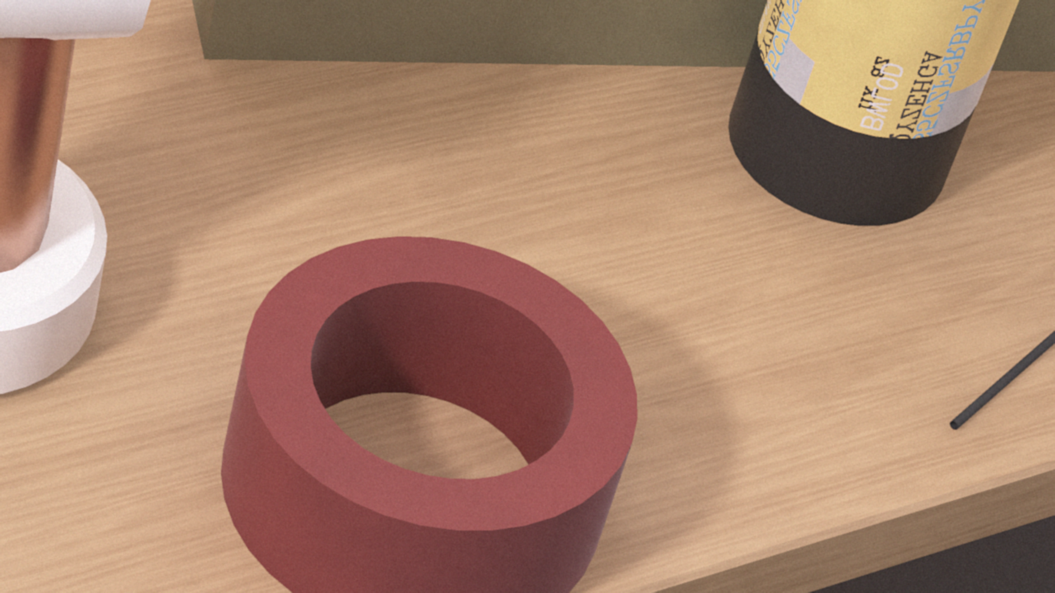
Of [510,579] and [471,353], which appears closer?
[510,579]

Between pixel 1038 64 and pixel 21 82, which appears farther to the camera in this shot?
pixel 1038 64

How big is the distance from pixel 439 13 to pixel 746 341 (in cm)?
15.3

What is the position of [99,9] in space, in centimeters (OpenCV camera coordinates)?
(-11.3, -7.6, 88.9)

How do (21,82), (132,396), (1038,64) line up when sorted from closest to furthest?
(21,82), (132,396), (1038,64)

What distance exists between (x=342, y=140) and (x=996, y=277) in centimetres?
21.9

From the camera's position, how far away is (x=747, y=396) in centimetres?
104.0

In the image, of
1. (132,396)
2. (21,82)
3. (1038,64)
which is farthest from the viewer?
(1038,64)

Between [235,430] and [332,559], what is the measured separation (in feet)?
0.165

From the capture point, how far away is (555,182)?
109.1 centimetres

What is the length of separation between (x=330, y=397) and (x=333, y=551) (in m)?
0.080

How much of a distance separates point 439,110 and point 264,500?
0.208 metres

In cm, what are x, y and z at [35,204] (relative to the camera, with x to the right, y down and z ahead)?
(-14.0, -2.6, 95.4)

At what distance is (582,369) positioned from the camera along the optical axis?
0.965m

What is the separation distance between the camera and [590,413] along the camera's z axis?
954 millimetres

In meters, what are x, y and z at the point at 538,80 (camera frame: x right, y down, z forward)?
(0.004, -0.072, 1.125)

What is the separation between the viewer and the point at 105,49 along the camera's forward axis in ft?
3.581

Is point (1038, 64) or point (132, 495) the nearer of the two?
point (132, 495)

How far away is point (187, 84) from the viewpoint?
108.8cm

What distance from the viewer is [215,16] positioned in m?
1.085

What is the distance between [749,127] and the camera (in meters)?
1.107

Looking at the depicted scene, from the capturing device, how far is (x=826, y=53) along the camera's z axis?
1.063m

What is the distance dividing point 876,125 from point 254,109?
20.0 cm
